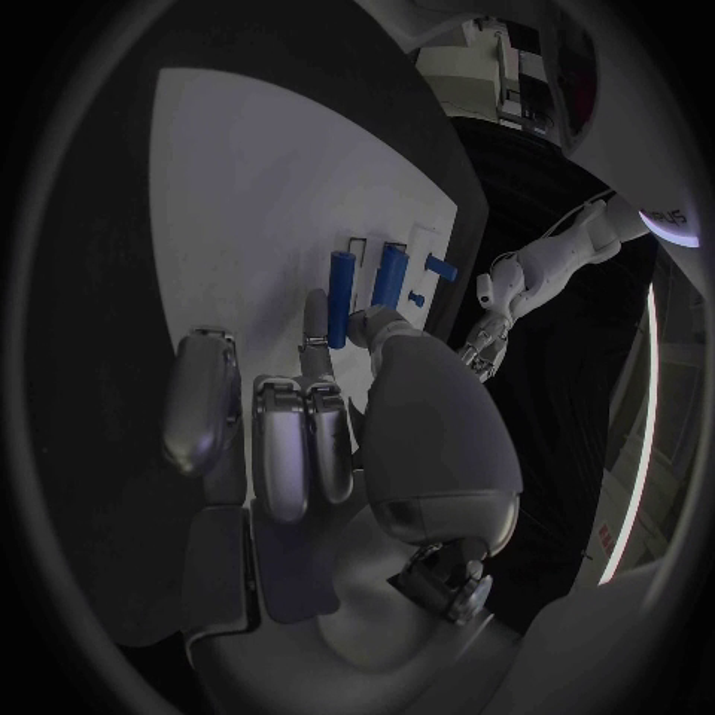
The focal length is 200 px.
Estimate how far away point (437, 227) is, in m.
0.258
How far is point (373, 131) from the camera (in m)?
0.119
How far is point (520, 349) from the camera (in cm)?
78.8
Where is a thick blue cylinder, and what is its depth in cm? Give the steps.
Location: (391, 274)
Opposite edges: (376, 274), (403, 280)
Apparent size = sqrt((403 - 376)^2 + (280 - 274)^2) = 28 px
Physical size: about 2.4 cm
Depth = focal length * physical size / apparent size = 200 * 2.4 / 28 = 17.1 cm
